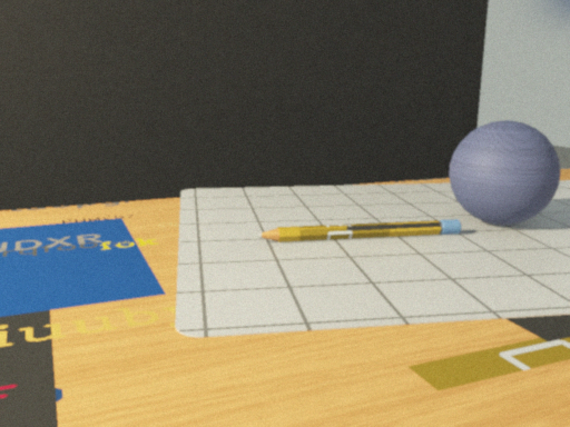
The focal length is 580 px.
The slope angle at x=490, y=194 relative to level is 76 deg.
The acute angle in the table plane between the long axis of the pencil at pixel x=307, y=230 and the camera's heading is 79 deg.
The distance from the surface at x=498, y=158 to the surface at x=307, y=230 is 127 millimeters.
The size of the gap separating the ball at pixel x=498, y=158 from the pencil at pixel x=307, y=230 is 16 millimeters.
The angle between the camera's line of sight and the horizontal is 14 deg.
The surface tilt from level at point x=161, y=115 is 90 deg.
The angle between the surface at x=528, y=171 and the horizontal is 78 deg.
